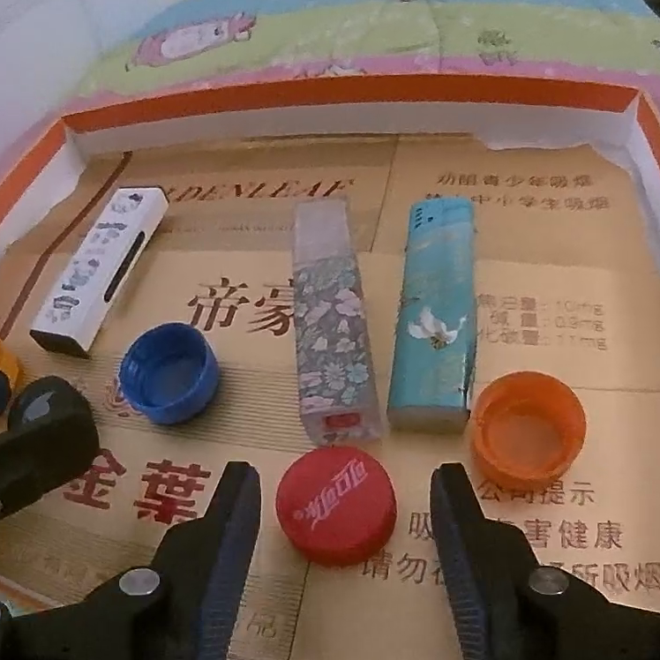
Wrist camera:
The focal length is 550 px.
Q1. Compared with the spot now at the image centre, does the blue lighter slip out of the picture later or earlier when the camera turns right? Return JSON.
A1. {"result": "later"}

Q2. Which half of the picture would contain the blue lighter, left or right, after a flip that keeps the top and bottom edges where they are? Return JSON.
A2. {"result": "left"}

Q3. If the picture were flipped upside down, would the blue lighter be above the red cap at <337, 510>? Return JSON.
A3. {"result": "no"}

